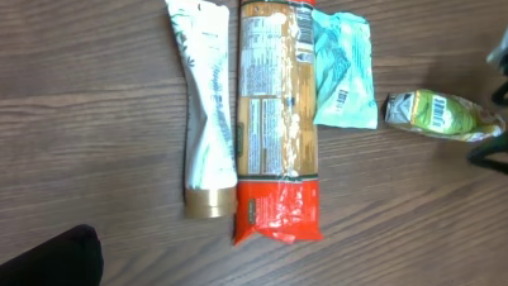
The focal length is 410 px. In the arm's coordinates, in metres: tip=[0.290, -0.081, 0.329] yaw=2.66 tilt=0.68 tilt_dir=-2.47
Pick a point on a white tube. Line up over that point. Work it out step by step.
White tube: pixel (200, 19)
Going straight down, the gripper lands at: (206, 187)
Offset right in the image ≈ -0.012 m
Offset up in the image ≈ 0.159 m
Image right, in the arm's axes = (cos(yaw), sin(yaw)) = (cos(2.66), sin(2.66)) = (-0.886, 0.463)
Image up, in the arm's axes = (-sin(yaw), cos(yaw)) = (-0.463, -0.886)
Move = offset right × image right + offset up × image up = -0.012 × (-0.886, 0.463) + 0.159 × (-0.463, -0.886) = (-0.063, -0.146) m
Goal = tip + move = (0.290, -0.081) + (-0.063, -0.146) = (0.227, -0.227) m
Distance to move = √((-0.063)² + (-0.146)²) = 0.159 m
Already lined up (within 0.02 m)? 0.159 ≥ 0.02, so no
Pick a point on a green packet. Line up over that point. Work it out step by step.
Green packet: pixel (433, 114)
Going straight down, the gripper lands at: (206, 187)
Offset right in the image ≈ 0.234 m
Offset up in the image ≈ 0.077 m
Image right, in the arm's axes = (cos(yaw), sin(yaw)) = (cos(2.66), sin(2.66)) = (-0.886, 0.463)
Image up, in the arm's axes = (-sin(yaw), cos(yaw)) = (-0.463, -0.886)
Move = offset right × image right + offset up × image up = 0.234 × (-0.886, 0.463) + 0.077 × (-0.463, -0.886) = (-0.243, 0.040) m
Goal = tip + move = (0.290, -0.081) + (-0.243, 0.040) = (0.047, -0.041) m
Distance to move = √((-0.243)² + 0.040²) = 0.246 m
Already lined up (within 0.02 m)? 0.246 ≥ 0.02, so no
